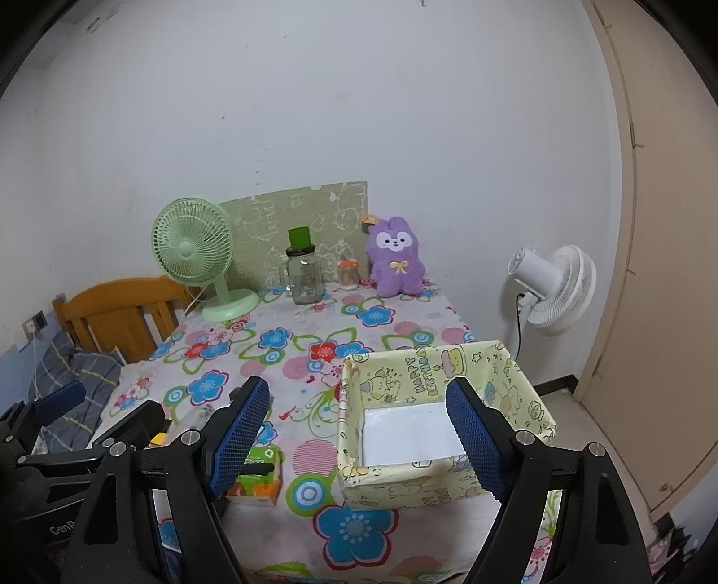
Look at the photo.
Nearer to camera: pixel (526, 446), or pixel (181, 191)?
Pixel (526, 446).

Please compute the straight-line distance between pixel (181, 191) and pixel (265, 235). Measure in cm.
Roughly 32 centimetres.

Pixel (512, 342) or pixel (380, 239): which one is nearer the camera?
Pixel (380, 239).

